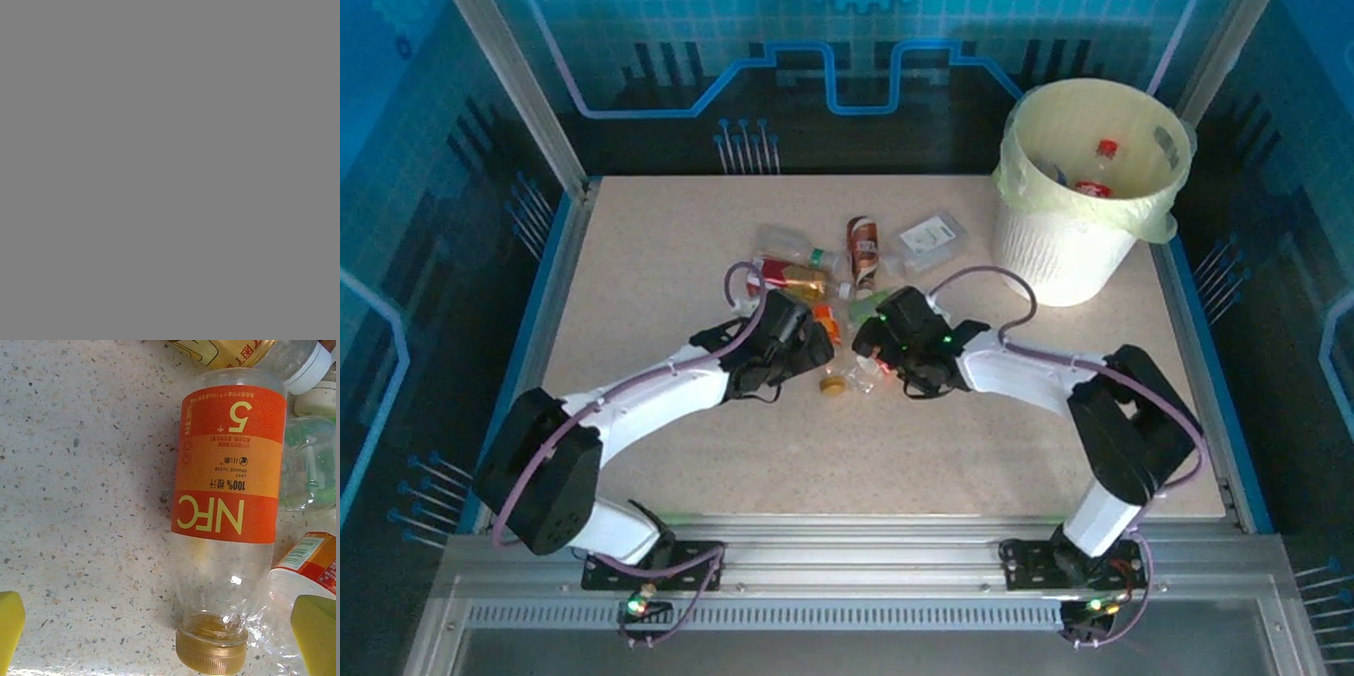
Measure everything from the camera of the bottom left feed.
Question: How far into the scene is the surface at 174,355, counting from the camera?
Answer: 18 centimetres

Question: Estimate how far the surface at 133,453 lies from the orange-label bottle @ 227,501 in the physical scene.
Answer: 7 centimetres

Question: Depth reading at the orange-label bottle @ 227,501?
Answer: 13 centimetres

